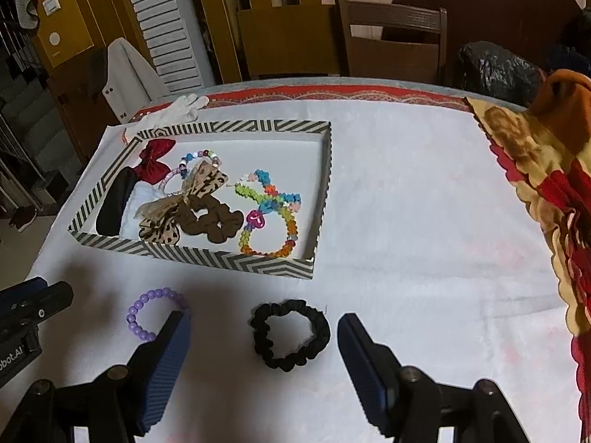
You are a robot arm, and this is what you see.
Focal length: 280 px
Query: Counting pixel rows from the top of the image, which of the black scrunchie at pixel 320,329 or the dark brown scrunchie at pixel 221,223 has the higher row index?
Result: the black scrunchie
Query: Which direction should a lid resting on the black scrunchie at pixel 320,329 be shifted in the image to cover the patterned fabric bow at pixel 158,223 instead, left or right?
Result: left
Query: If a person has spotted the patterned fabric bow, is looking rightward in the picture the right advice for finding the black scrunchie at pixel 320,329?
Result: yes
